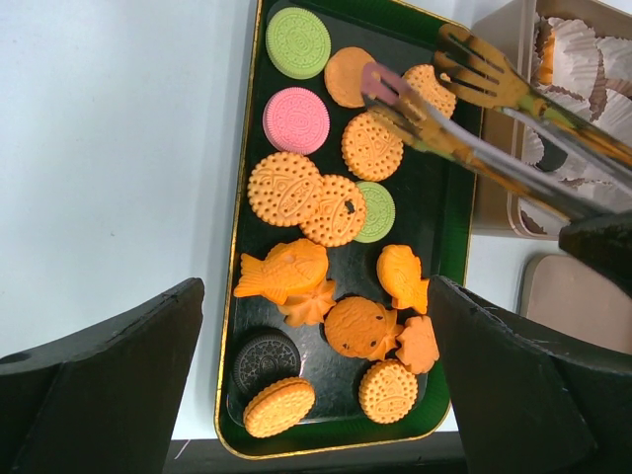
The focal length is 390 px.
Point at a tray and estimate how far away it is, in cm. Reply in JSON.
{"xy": [431, 190], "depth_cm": 30.8}
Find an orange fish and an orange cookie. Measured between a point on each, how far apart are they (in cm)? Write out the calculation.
Orange fish: pixel (292, 269), depth ≈ 24.1 cm
Orange cookie: pixel (286, 182), depth ≈ 24.4 cm
Offset in the image plane ≈ 5.5 cm
Depth offset = 24.4 − 24.1 = 0.3 cm
Total distance = √(offset in the image plane² + depth offset²) = √(5.5² + 0.3²) = 5.5 cm
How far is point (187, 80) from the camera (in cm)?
23.8
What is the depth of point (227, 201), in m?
0.25
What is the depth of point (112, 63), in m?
0.22
